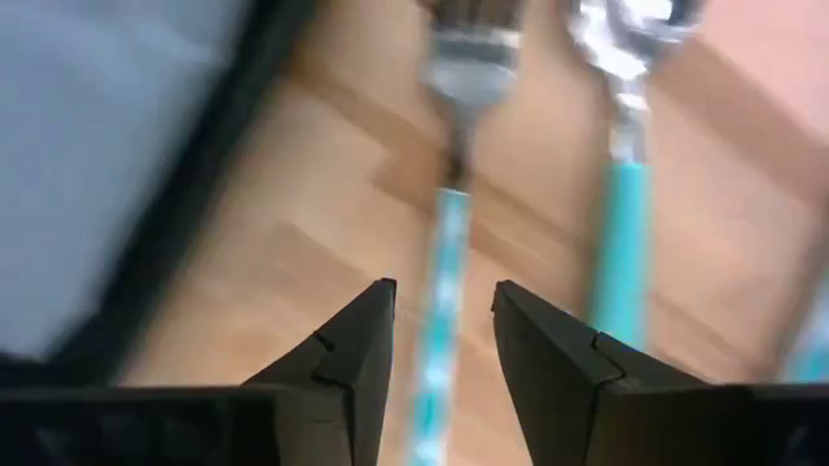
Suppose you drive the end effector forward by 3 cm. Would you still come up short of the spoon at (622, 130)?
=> yes
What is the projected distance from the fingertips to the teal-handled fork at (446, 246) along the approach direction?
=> 5.8 cm.
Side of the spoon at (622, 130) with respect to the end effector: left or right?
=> Right.
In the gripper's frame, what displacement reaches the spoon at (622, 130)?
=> Right by 6.8 cm, then up by 3.7 cm, then forward by 6.7 cm.
